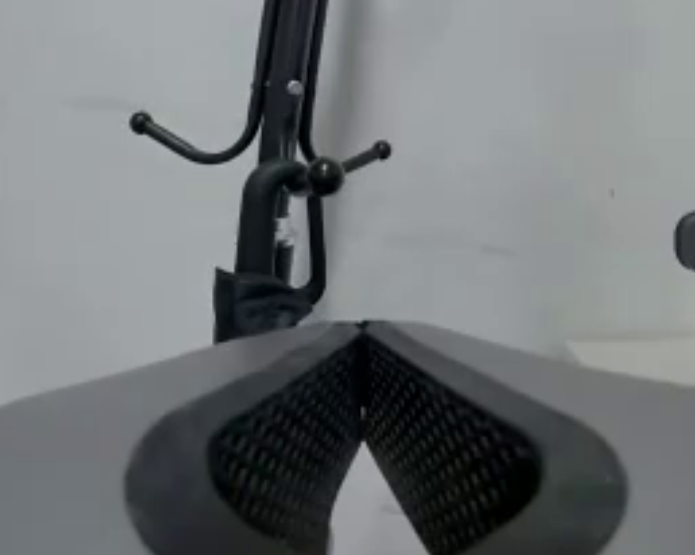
Is pixel 136,316 less than 200 cm away from where the picture was taken?
[A] Yes
[B] No
A
quick q: pixel 278,49 farther from cam than pixel 475,259?
[A] Yes
[B] No
B
the depth at pixel 435,286?
[A] 68.5 cm
[B] 16.6 cm
[C] 33.7 cm
[D] 139.2 cm
A
Tell me the distance from the viewpoint to pixel 556,265.
[A] 127.5 cm
[B] 33.8 cm
[C] 17.4 cm
[D] 65.6 cm
D
Estimate how far from the lens pixel 690,68 is.
[A] 51.7 cm
[B] 74.0 cm
[C] 105.9 cm
A
How much is the distance from pixel 550,224 to pixel 475,259?
[A] 13.8 cm
[B] 47.5 cm
[C] 25.6 cm
[D] 88.3 cm
A
